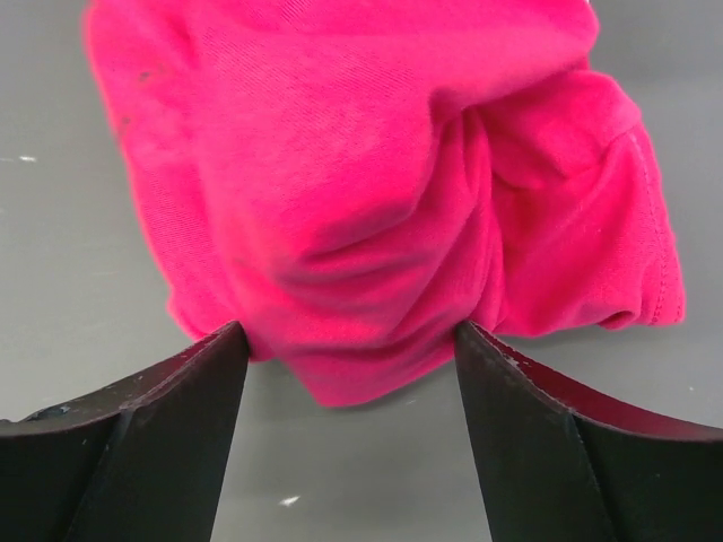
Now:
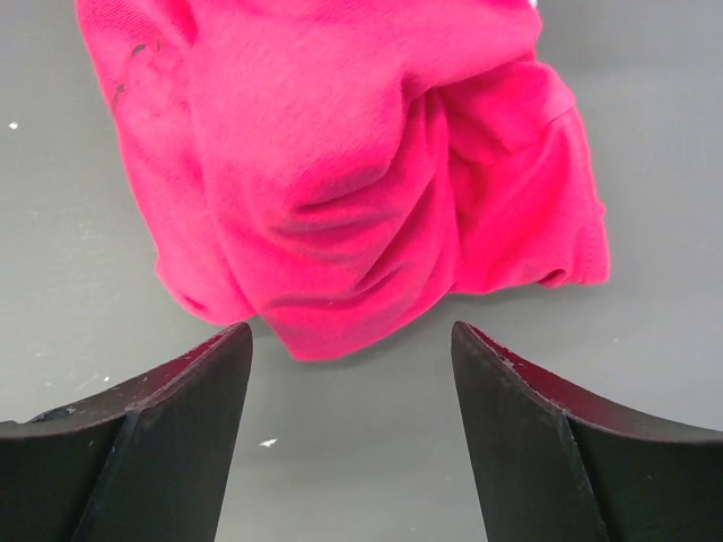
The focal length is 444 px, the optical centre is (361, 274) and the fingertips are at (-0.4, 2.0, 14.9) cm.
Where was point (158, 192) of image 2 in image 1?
[168, 229]
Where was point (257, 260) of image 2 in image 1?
[270, 308]
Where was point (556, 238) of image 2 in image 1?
[620, 274]
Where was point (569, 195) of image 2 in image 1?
[637, 225]
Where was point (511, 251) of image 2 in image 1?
[566, 288]
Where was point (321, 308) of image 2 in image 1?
[347, 355]
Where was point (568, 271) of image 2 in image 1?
[636, 312]
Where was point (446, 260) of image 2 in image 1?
[490, 299]
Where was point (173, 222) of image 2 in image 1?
[185, 260]
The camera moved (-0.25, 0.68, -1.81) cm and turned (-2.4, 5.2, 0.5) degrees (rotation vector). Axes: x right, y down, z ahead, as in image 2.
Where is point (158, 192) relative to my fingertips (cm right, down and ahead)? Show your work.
Same point in image 1: (168, 229)
Lens distortion: small
Corrected for the turn = (168, 229) rotated by (2.4, -5.2, -0.5) degrees = (116, 210)
Disparity in x = 116 - 158 = -42 px
Pixels from centre = 116 - 361 = -245 px
Depth = (focal length · move right - pixels from centre · move ahead) / disparity = (444 · (-0.25) - (-245) · (-1.81)) / (-42) = (-111 - 443.45) / (-42) = -554.45 / (-42) = 13.2 cm
Right of the camera = (x - centre x) · depth / focal length = (158 - 361) · 13.2 / 444 = -6.0 cm
Down from the camera = (y - centre y) · depth / focal length = (192 - 274) · 13.2 / 444 = -2.4 cm
From the fingertips = (right, down, depth) - fingertips = (-6.0, -2.4, 13.2) - (-0.4, 2.0, 14.9) = (-5.6, -4.4, -1.7) cm
Is that point where the fingertips would close? no
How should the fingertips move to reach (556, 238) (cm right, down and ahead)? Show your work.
Same point in image 1: (620, 274)
Lens distortion: small
Corrected for the turn = (620, 274) rotated by (2.4, -5.2, -0.5) degrees = (569, 254)
Disparity in y = 254 - 238 = 16 px
Pixels from centre = 254 - 274 = -20 px
Depth = (focal length · move down - pixels from centre · move ahead) / disparity = (444 · 0.68 - (-20) · (-1.81)) / 16 = (301.92 - 36.2) / 16 = 265.72 / 16 = 16.6 cm
Right of the camera = (x - centre x) · depth / focal length = (556 - 361) · 16.6 / 444 = 7.3 cm
Down from the camera = (y - centre y) · depth / focal length = (238 - 274) · 16.6 / 444 = -1.3 cm
From the fingertips = (right, down, depth) - fingertips = (7.3, -1.3, 16.6) - (-0.4, 2.0, 14.9) = (7.7, -3.3, 1.7) cm
Is that point where the fingertips would close? no
